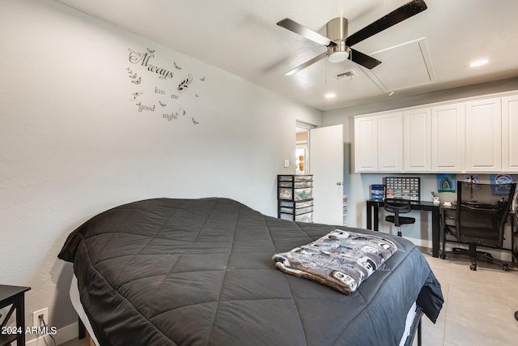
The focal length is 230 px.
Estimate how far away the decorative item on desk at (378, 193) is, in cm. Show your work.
Edge pixels: (377, 184), (377, 200)
True size ≈ 29.0 cm
Size in the image = 200 - 184 = 16 px
Distance from the camera = focal length * true size / size in the image = 230 * 29.0 / 16 = 416.9 cm
